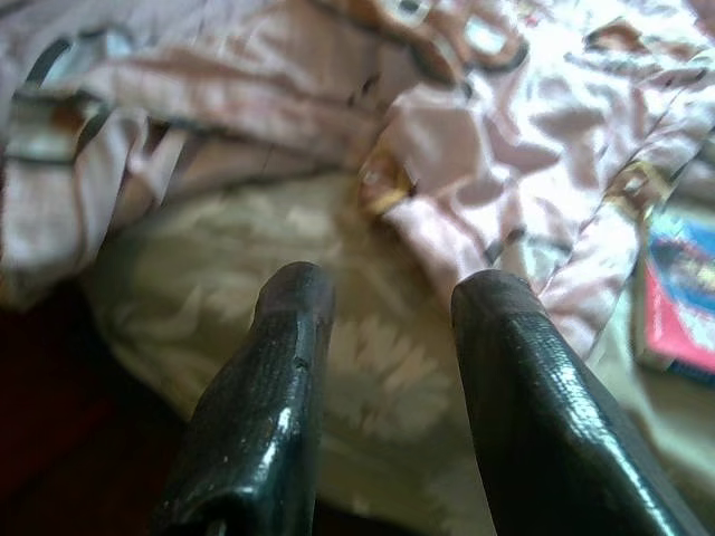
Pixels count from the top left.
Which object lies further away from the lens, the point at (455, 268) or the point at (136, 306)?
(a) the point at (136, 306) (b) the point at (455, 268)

(a)

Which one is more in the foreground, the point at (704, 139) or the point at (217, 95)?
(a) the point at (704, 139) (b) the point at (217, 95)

(b)

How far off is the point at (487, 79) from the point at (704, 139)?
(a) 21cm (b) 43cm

(a)

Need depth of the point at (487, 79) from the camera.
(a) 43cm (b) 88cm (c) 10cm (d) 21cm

(a)

